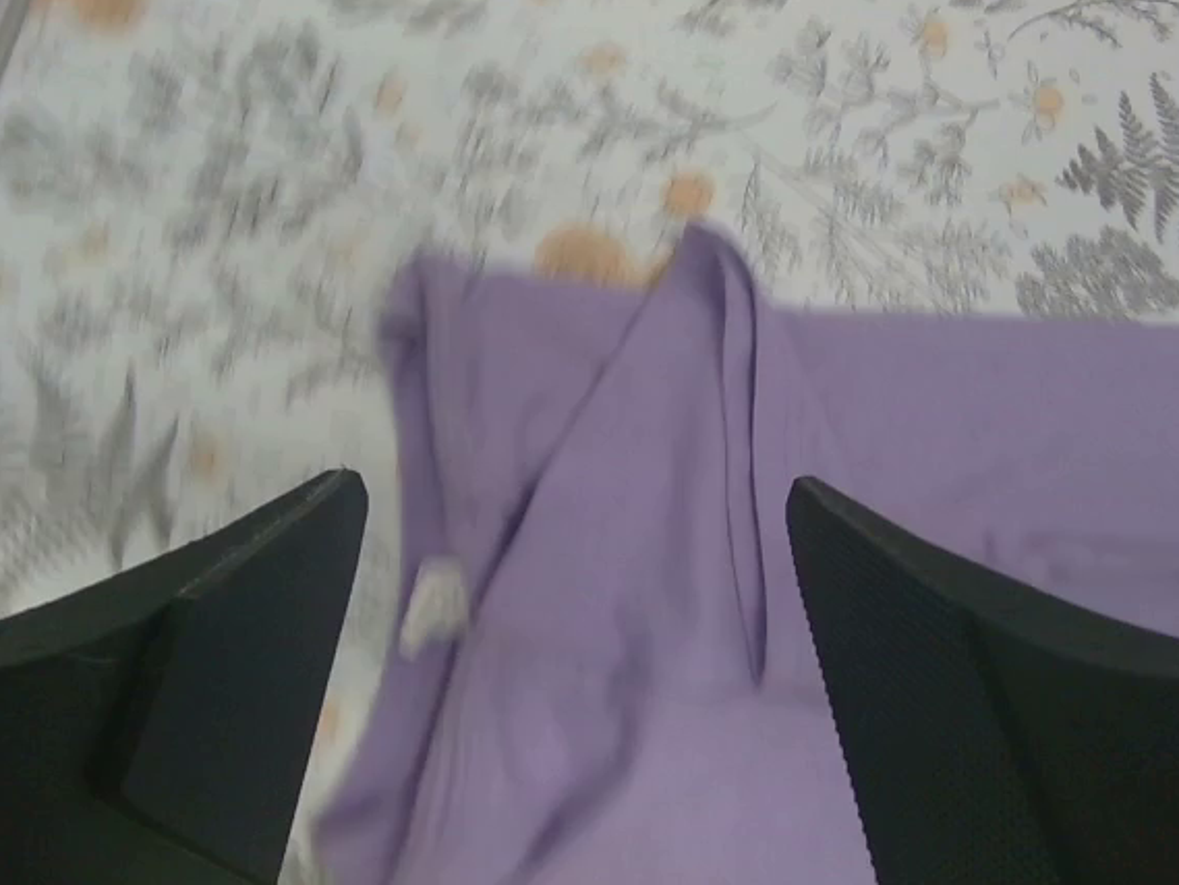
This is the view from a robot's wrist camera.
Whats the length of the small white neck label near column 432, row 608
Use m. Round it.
0.03 m

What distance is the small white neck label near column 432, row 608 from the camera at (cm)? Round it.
30 cm

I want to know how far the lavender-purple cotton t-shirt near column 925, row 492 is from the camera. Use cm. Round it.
32 cm

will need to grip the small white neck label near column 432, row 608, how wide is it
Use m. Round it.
0.02 m

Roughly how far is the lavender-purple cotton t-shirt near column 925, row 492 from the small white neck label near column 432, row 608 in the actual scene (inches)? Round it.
8 in

